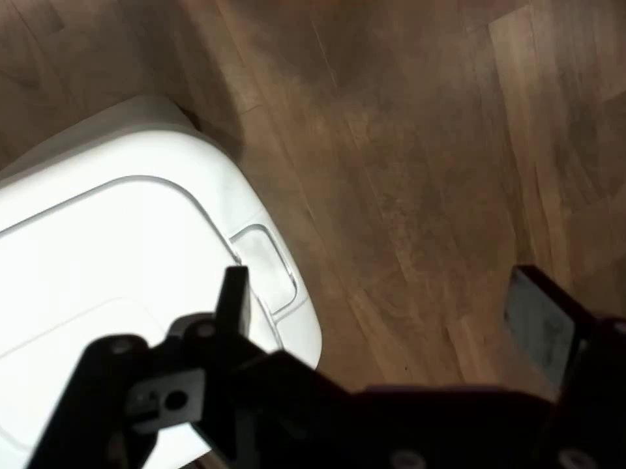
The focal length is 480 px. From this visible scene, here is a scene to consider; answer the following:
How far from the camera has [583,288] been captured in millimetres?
1455

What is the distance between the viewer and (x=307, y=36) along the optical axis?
0.94 metres

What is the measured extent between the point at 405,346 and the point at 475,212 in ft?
1.35

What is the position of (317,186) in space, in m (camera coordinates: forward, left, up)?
(1.074, -0.009, 0.108)

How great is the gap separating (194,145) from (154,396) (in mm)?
286

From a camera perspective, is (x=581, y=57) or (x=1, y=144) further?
(x=581, y=57)

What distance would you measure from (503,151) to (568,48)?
10.44 inches

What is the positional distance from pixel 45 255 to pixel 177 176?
0.385 ft

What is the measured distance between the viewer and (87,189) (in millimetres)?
353

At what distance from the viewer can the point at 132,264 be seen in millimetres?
376

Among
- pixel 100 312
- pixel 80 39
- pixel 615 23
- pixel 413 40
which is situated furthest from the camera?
pixel 615 23

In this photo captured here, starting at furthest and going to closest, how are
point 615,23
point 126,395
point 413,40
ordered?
point 615,23
point 413,40
point 126,395

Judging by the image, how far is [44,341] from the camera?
380 millimetres

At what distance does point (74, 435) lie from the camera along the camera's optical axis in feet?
0.26

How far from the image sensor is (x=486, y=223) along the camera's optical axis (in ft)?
4.13

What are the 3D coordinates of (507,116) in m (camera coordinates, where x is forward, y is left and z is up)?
(1.156, -0.460, 0.279)

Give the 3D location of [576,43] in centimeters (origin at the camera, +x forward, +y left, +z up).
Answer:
(113.5, -60.8, 44.2)

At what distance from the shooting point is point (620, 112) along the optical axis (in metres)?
1.25

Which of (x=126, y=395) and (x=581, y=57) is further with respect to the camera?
(x=581, y=57)

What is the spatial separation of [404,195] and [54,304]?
35.47 inches

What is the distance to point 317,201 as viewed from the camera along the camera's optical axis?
1.09m

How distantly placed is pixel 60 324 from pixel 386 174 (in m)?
0.85
